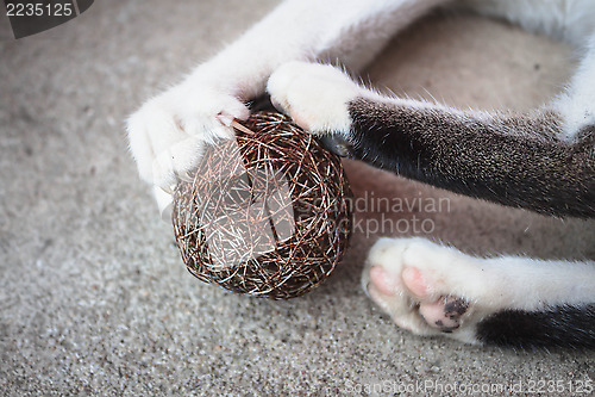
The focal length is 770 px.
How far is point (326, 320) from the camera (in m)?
0.306
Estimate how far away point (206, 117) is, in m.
0.279
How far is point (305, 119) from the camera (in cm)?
27.7
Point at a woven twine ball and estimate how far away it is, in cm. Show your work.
Position in the image: (263, 210)
Edge pixels: (201, 279), (323, 148)
Size in pixels = √((323 - 201)² + (279 - 148)²) = 179 px
True size ≈ 6.2 cm
Distance = focal length × true size / size in pixels = 770 × 6.2 / 179 = 26.7 cm
